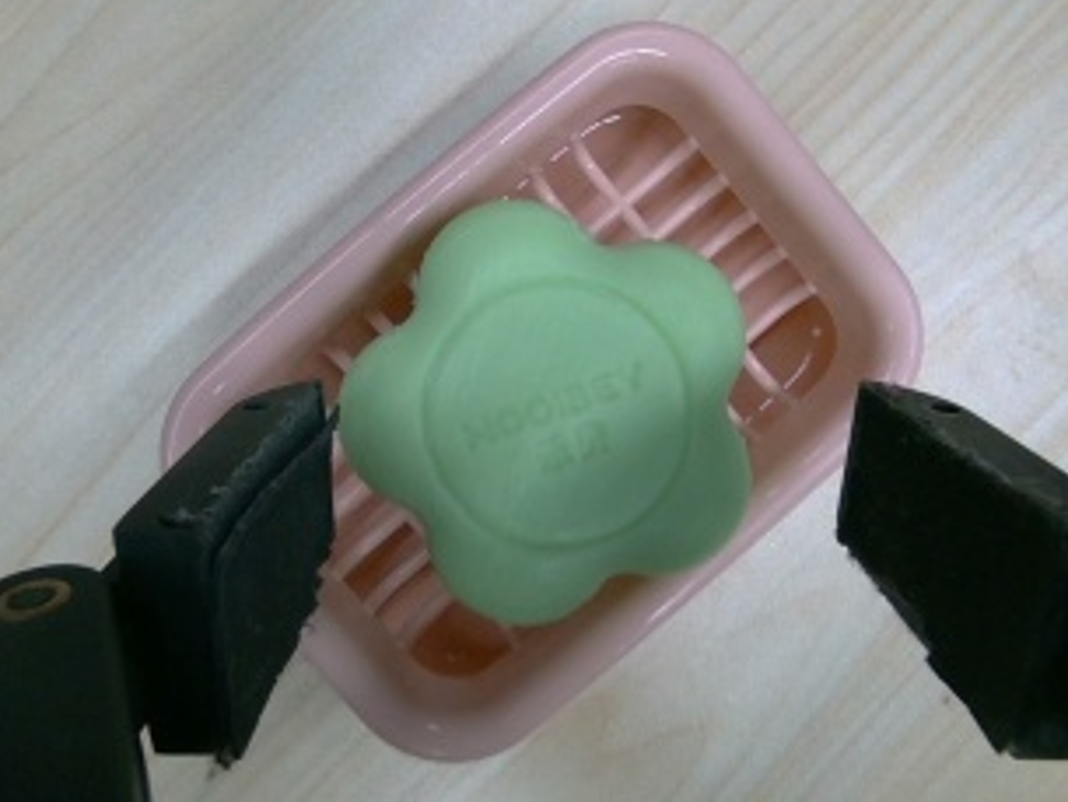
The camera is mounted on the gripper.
Of the green flower-shaped soap bar and the pink soap dish, the lower depth value goes to the green flower-shaped soap bar.
The green flower-shaped soap bar is roughly 0.056 m across.
